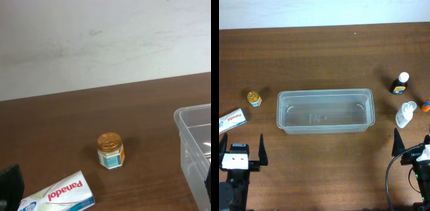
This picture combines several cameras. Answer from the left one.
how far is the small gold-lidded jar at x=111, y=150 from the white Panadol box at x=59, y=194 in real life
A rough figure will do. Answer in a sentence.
In the real scene, the white Panadol box at x=59, y=194 and the small gold-lidded jar at x=111, y=150 are separated by 10 cm, point to point.

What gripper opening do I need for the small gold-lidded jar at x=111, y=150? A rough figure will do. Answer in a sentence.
For the small gold-lidded jar at x=111, y=150, the width is 4 cm.

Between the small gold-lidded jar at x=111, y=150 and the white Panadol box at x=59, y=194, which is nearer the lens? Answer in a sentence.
In the comparison between the white Panadol box at x=59, y=194 and the small gold-lidded jar at x=111, y=150, the closer to the camera is the white Panadol box.

